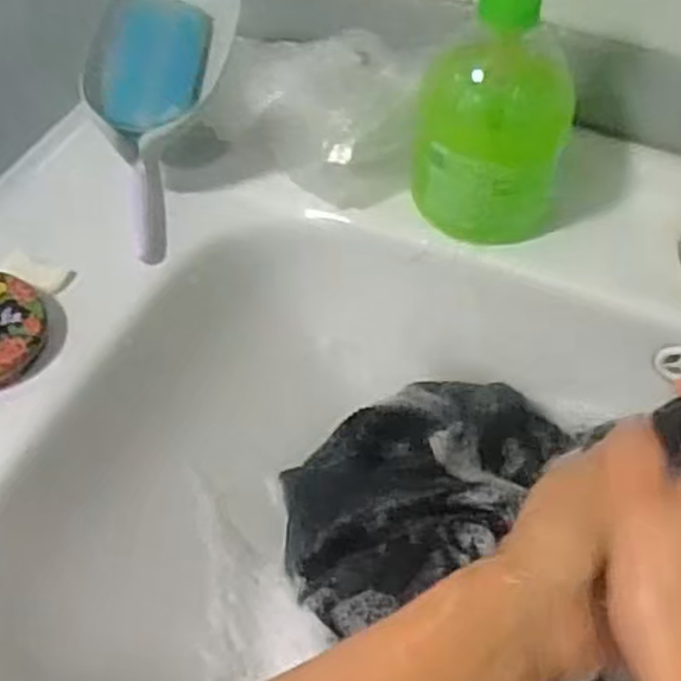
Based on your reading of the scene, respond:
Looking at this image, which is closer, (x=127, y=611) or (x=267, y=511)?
(x=127, y=611)

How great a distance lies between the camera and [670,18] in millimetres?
478

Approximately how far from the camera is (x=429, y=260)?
0.509 meters

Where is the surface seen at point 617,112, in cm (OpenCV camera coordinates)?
(17.2, -14.1, 55.3)

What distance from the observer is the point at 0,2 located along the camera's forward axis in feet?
3.092

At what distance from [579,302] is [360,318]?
0.430 feet

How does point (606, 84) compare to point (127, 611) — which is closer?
point (127, 611)

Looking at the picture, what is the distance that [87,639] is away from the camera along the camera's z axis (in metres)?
0.406

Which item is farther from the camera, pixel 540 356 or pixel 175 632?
pixel 540 356

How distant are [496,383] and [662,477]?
0.645ft

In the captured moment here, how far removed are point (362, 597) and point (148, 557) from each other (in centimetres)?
11.0

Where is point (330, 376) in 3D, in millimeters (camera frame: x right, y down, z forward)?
(-6, 22, 539)

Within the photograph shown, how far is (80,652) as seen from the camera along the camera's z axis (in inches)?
15.80

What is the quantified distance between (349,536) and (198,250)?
184 millimetres

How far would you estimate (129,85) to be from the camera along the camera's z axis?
1.631 feet

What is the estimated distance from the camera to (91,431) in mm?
450

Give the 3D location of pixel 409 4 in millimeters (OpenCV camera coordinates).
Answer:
(42, -203, 554)

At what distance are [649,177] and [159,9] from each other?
0.291 metres

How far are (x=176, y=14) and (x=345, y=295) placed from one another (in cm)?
17.8

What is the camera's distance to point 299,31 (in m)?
0.583

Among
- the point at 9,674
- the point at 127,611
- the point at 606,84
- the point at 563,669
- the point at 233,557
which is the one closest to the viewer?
the point at 563,669

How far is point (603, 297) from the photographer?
48.6 centimetres

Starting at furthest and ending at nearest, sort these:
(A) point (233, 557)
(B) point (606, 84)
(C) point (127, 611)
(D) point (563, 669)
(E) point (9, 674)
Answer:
(B) point (606, 84) > (A) point (233, 557) > (C) point (127, 611) > (E) point (9, 674) > (D) point (563, 669)
